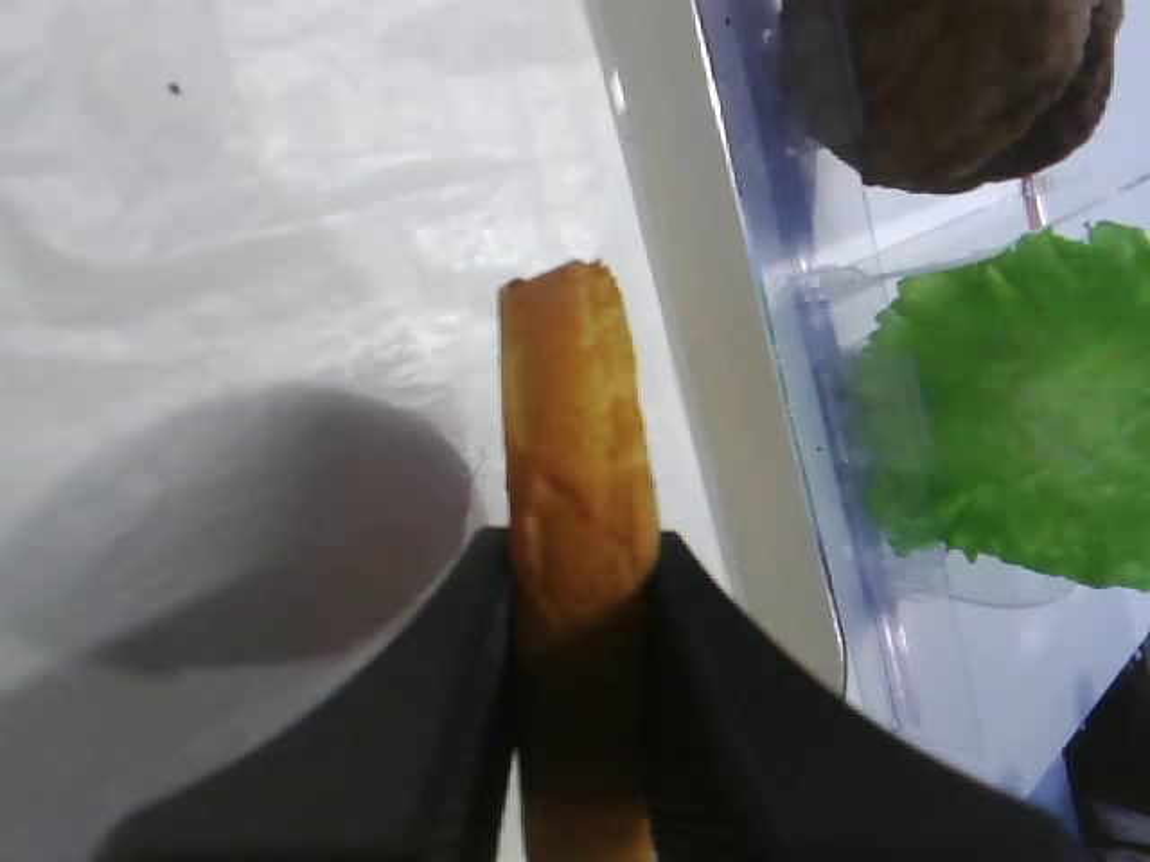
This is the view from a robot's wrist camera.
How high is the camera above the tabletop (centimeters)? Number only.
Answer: 17.5
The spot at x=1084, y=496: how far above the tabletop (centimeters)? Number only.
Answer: 6.3
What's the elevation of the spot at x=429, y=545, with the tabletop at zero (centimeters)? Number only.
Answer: 0.0
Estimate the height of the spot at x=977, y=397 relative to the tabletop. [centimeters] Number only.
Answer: 4.0
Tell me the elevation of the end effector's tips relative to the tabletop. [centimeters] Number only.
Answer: 8.1
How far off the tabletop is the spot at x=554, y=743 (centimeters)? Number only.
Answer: 9.4
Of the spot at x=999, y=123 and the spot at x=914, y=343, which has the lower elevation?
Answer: spot at x=914, y=343
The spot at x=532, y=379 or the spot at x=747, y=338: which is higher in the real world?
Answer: spot at x=532, y=379
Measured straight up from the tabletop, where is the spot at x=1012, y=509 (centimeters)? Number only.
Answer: 4.5
